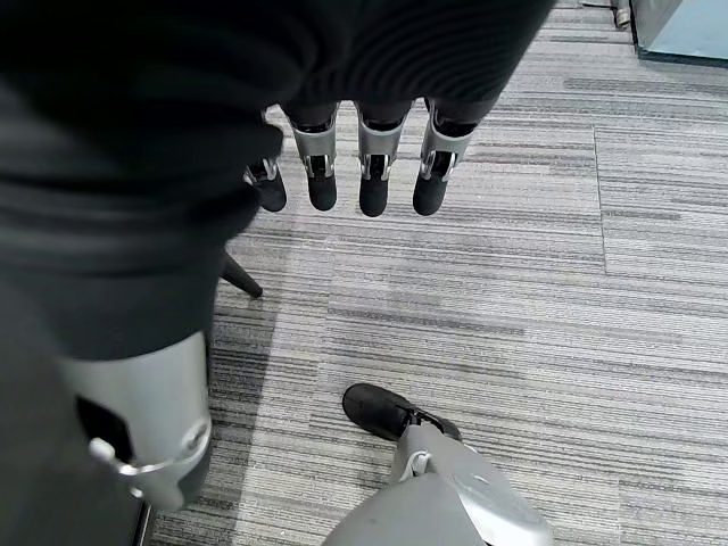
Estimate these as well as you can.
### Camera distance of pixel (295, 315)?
Roughly 0.636 m.

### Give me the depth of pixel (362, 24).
Roughly 0.061 m.

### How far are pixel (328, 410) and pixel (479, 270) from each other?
Roughly 0.349 m.

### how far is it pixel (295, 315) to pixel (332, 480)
Roughly 0.270 m.

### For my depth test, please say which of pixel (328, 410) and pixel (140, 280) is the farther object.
Pixel (328, 410).

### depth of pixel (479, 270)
Roughly 0.622 m.

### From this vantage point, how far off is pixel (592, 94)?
Roughly 0.697 m.

